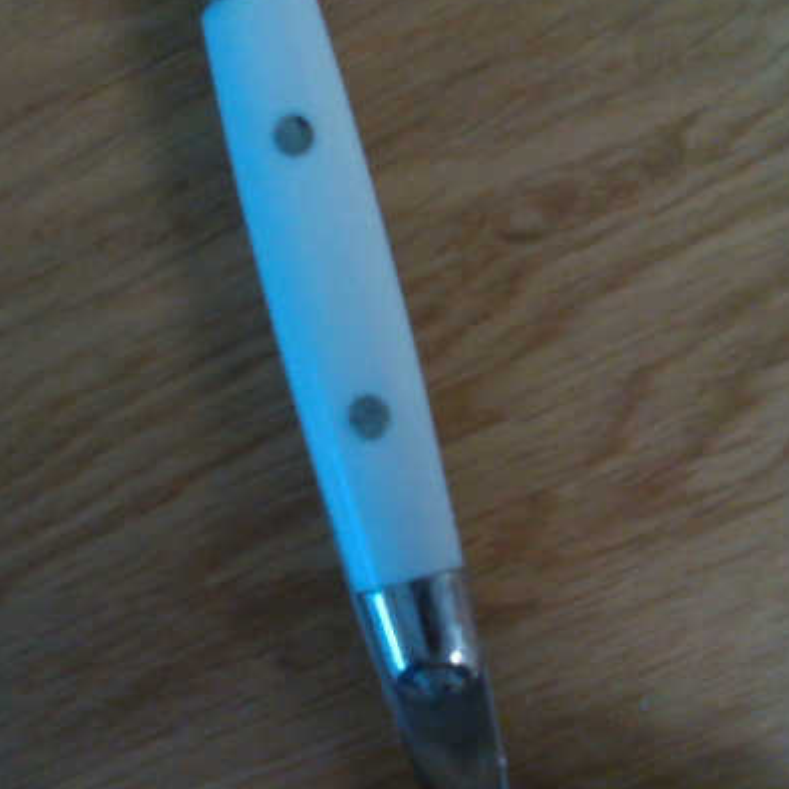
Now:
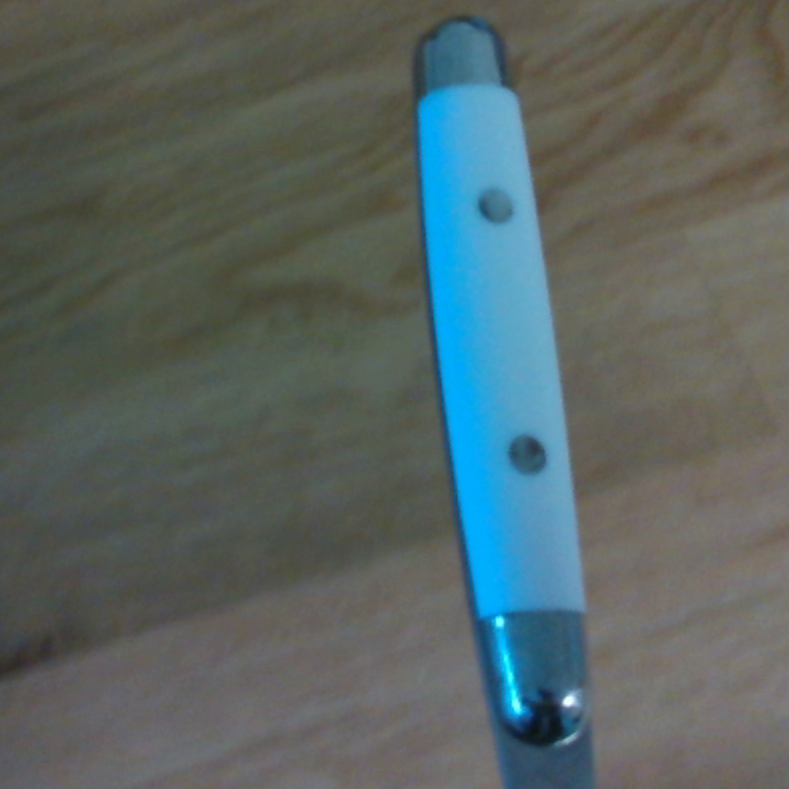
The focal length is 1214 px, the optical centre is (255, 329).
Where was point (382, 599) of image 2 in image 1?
out of view
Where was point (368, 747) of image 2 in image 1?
out of view
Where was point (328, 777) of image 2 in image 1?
out of view
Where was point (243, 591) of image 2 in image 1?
out of view
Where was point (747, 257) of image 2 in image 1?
out of view
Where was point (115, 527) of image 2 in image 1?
out of view
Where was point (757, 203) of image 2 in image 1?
out of view
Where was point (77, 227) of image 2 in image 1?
out of view
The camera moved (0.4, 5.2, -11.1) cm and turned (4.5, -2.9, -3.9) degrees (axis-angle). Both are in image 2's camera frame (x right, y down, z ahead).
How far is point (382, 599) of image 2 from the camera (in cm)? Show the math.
Match in image 1: out of view, so can't triangulate
Depth by eye ≈ 23.8 cm
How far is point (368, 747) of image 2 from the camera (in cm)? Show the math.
Match in image 1: out of view, so can't triangulate
Depth by eye ≈ 23.2 cm
